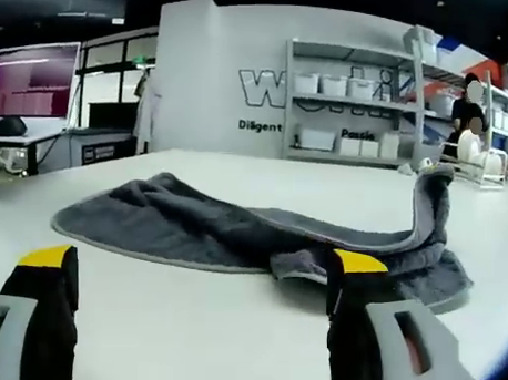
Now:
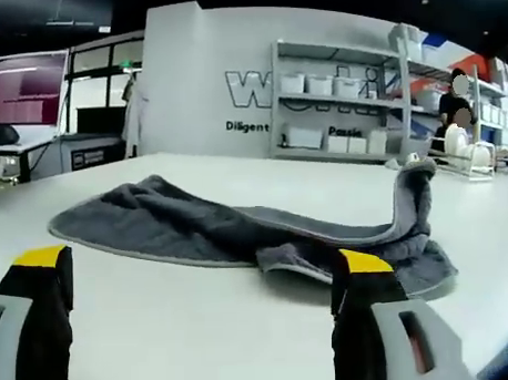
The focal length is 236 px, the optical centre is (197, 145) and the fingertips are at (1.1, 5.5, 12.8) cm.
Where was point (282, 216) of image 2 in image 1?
[298, 219]
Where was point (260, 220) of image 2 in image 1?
[275, 223]
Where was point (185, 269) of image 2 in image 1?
[194, 273]
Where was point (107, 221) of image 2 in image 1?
[113, 218]
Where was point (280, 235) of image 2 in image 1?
[296, 240]
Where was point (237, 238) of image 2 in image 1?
[252, 242]
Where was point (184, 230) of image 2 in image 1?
[195, 232]
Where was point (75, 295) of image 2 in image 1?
[80, 295]
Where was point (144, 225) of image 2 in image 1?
[153, 224]
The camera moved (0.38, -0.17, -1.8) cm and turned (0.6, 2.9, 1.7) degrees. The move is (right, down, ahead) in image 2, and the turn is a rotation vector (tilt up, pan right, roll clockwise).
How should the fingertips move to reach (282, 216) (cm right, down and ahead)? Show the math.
Same point in image 1: (298, 219)
Lens distortion: too large to triangulate
Estimated depth ≈ 33.9 cm
Right of the camera ≈ 13.2 cm
Down from the camera ≈ 11.1 cm
From the fingertips = (right, down, depth) - fingertips = (13.2, 11.1, 33.9) - (1.1, 5.5, 12.8) = (12.1, 5.6, 21.1) cm
Would the fingertips close on that exact spot? no
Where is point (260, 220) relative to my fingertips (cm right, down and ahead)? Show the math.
Same point in image 1: (275, 223)
Lens distortion: small
With the camera's turn undone = (275, 223) rotated by (-0.6, -2.9, -1.7) degrees = (264, 222)
Shift in x = 264 - 260 = 4 px, too small to triangulate
Estimated depth ≈ 26.2 cm
Right of the camera ≈ 7.4 cm
Down from the camera ≈ 8.8 cm
From the fingertips = (right, down, depth) - fingertips = (7.4, 8.8, 26.2) - (1.1, 5.5, 12.8) = (6.3, 3.3, 13.4) cm
Would the fingertips close on that exact spot? no
